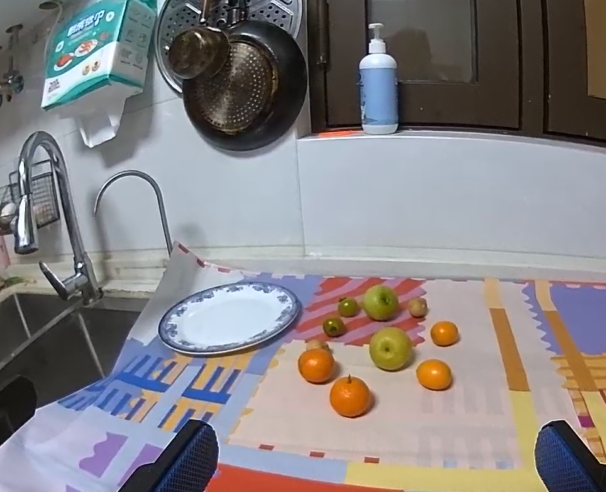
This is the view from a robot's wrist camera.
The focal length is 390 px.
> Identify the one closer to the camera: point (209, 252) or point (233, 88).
Point (233, 88).
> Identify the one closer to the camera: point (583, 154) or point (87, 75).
Point (583, 154).
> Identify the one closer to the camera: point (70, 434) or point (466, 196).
Point (70, 434).
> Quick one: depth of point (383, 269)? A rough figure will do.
25 inches.
